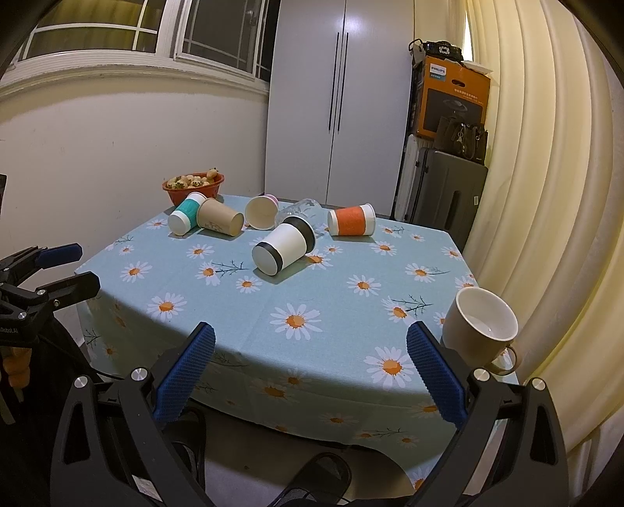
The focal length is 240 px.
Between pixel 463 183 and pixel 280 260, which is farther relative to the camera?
pixel 463 183

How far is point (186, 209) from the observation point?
457 mm

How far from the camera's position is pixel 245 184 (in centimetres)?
159.2

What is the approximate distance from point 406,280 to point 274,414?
0.313 m

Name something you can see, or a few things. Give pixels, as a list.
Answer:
- beige mug [481, 328]

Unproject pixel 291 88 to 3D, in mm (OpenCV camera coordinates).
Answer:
(-126, -1219, 1390)

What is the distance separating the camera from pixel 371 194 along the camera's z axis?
1.667 metres

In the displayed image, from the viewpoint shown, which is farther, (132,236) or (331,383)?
(132,236)

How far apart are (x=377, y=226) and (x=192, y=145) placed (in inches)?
36.64

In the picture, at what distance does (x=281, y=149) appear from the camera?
164.5 centimetres

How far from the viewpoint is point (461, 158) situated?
954 mm

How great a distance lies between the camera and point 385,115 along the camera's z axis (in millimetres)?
1358

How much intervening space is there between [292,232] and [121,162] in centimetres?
71.8

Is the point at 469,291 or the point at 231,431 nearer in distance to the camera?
the point at 469,291

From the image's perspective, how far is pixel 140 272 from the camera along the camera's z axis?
34.7 centimetres

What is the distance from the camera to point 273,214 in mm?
502

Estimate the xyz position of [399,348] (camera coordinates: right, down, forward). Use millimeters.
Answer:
(112, 110, 267)

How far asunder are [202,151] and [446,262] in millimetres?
1152
